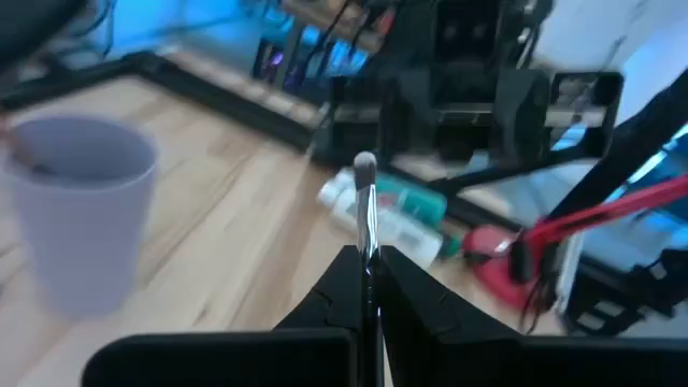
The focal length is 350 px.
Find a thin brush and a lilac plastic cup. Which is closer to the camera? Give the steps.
Thin brush: pixel (363, 161), depth ≈ 11.4 cm
Lilac plastic cup: pixel (82, 205), depth ≈ 18.5 cm
Comparison: 11.4 < 18.5
Closer to the camera: thin brush
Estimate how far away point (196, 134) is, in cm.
48.8
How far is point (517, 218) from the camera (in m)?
0.658
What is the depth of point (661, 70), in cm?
351.8
